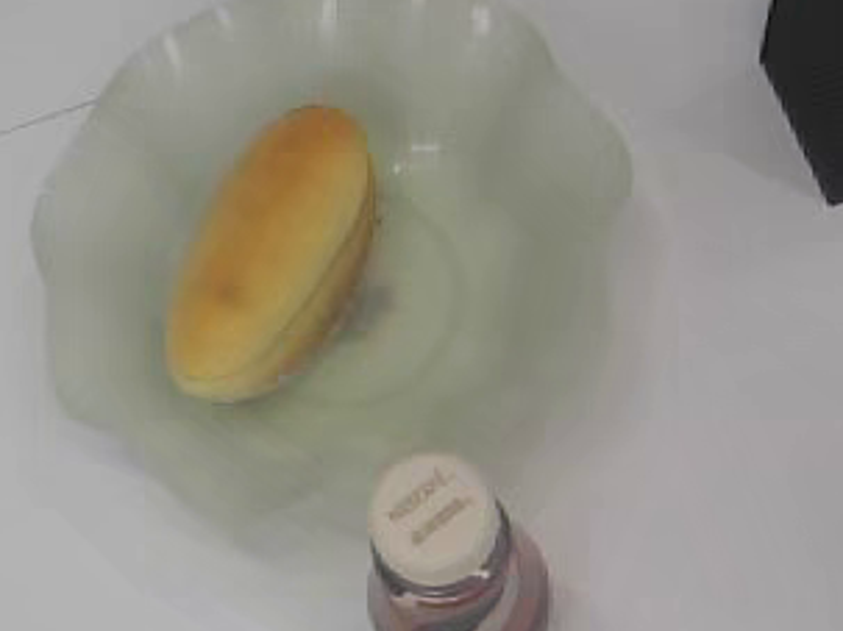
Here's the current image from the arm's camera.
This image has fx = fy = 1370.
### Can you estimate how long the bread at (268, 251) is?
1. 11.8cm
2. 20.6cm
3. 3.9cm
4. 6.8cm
1

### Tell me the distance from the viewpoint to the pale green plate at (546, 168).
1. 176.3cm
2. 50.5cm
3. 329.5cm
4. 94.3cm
2

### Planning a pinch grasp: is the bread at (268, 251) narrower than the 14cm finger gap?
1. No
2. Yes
2

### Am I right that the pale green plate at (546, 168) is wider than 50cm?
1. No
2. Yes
1

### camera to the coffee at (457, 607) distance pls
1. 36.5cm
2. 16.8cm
1

